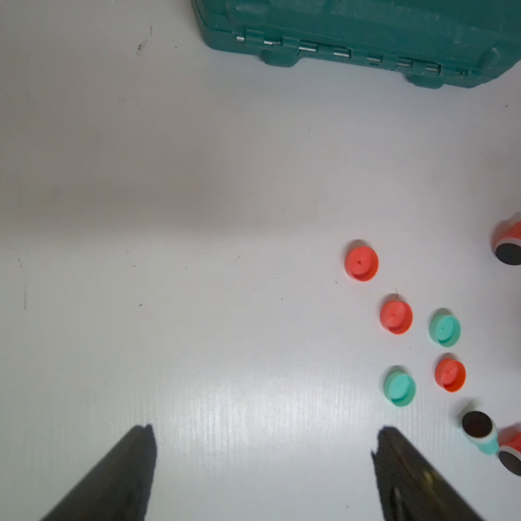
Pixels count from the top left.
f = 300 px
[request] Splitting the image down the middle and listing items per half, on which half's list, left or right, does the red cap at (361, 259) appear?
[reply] right
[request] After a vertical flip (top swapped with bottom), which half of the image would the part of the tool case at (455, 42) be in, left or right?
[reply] right
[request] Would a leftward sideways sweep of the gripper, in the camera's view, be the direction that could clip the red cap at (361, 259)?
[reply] no
